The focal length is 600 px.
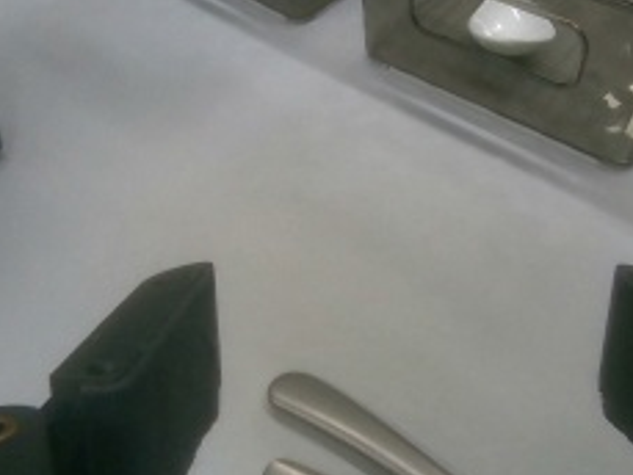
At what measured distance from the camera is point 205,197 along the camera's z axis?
0.28 m

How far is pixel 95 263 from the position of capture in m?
0.27

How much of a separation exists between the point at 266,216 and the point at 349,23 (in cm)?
14.1

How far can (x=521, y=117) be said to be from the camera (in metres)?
0.28

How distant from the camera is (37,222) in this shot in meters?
0.28

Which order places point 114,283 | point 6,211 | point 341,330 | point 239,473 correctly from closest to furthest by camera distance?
point 239,473, point 341,330, point 114,283, point 6,211

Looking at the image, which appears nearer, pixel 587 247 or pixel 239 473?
pixel 239 473

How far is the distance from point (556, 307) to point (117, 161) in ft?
0.70

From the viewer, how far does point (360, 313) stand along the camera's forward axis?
0.770ft

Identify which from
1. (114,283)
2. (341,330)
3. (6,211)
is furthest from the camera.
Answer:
(6,211)

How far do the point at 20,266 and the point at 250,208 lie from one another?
102mm

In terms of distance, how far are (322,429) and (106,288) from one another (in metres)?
0.11

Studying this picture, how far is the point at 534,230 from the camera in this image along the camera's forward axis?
0.813 ft

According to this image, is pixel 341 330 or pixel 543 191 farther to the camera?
pixel 543 191

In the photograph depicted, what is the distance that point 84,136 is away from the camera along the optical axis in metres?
0.31

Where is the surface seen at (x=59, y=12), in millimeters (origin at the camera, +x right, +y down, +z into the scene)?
(-156, -137, 381)

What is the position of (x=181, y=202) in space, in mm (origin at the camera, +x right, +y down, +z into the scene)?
(-61, -15, 280)

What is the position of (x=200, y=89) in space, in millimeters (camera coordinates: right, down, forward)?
(-61, -78, 325)

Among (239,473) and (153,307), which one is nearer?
(153,307)

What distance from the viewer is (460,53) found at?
277 millimetres

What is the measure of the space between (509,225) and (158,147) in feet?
0.56

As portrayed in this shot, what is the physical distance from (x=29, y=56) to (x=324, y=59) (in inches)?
6.76

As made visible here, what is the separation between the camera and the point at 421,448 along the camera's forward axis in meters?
0.20
